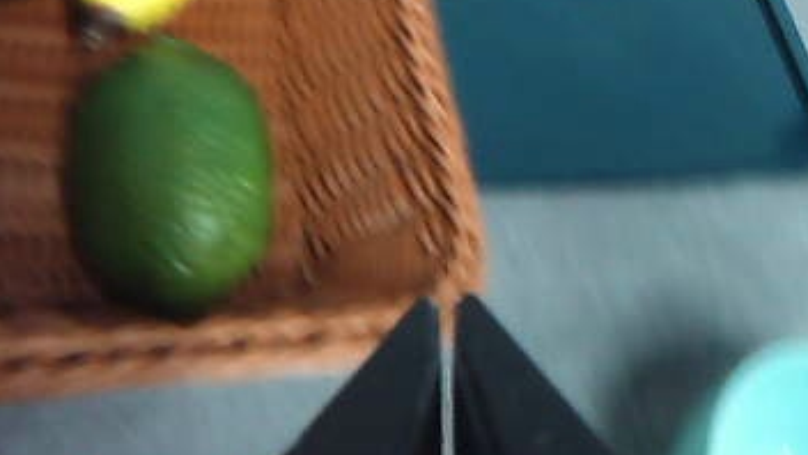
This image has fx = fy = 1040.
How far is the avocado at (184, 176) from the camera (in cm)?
28.4
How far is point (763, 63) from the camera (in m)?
0.529
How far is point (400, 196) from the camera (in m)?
0.329
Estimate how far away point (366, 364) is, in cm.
10.3
